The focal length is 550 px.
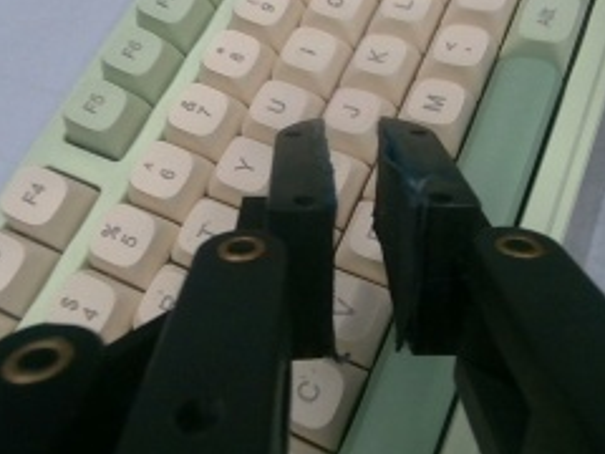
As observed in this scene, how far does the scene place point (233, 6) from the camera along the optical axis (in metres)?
0.161

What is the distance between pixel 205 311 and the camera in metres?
0.065

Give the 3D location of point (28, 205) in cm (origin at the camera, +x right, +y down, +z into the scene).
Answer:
(-6.8, -0.5, 13.9)

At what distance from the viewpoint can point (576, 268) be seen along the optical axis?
71 millimetres

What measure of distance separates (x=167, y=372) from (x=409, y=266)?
0.043 m

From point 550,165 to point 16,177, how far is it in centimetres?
13.4

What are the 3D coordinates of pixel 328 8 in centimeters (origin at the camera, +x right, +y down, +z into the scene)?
(0.8, -6.2, 15.2)

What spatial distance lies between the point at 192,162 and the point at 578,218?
0.342 feet

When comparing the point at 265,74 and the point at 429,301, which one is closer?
the point at 429,301

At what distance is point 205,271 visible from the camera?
0.073 metres

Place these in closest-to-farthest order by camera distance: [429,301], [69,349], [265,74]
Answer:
1. [69,349]
2. [429,301]
3. [265,74]

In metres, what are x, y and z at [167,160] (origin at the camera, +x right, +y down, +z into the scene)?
(-0.034, -0.017, 0.139)

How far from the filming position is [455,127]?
133 millimetres

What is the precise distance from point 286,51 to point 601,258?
0.330 feet

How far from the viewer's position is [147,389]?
55mm

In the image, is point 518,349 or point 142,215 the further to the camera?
point 142,215

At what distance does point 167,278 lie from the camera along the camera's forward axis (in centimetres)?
13.0

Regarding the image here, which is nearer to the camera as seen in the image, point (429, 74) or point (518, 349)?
point (518, 349)

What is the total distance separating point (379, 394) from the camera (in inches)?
4.50

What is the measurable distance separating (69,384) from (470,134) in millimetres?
109

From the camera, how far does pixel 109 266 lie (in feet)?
0.433

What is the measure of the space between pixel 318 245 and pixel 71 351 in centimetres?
3.6

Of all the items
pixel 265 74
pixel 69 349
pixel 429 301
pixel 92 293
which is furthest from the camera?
pixel 265 74
